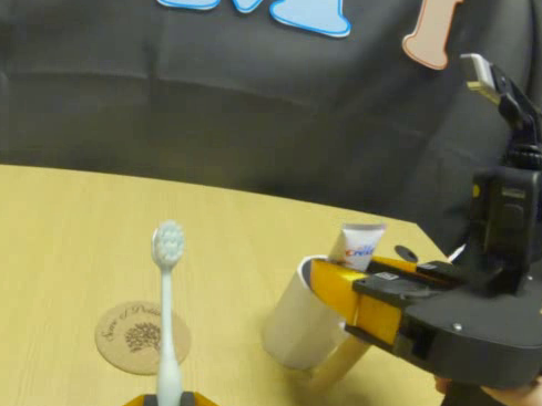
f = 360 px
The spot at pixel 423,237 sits 82.9cm from the camera.
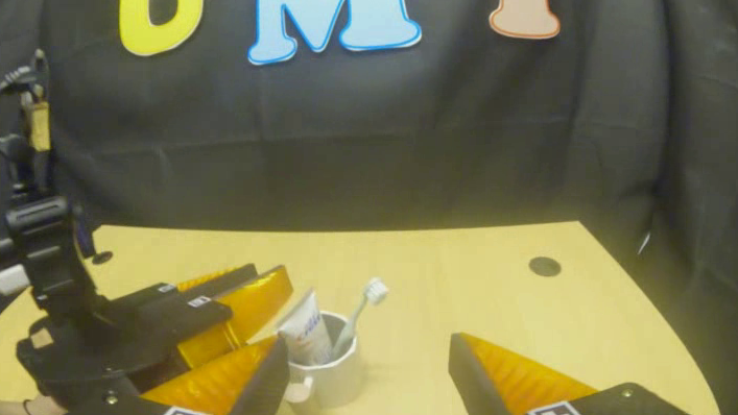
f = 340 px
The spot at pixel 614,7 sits 41.9cm from the camera.
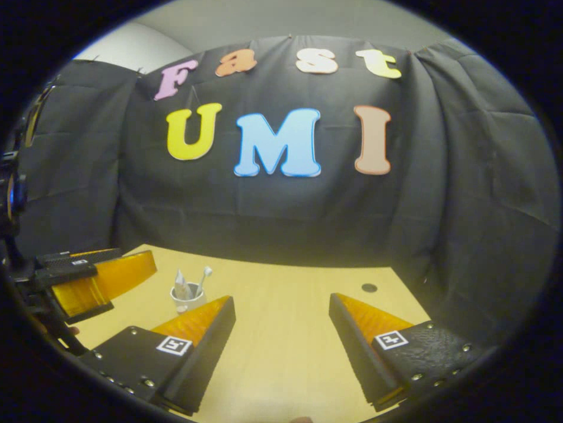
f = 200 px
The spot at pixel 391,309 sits 40.1cm from the camera.
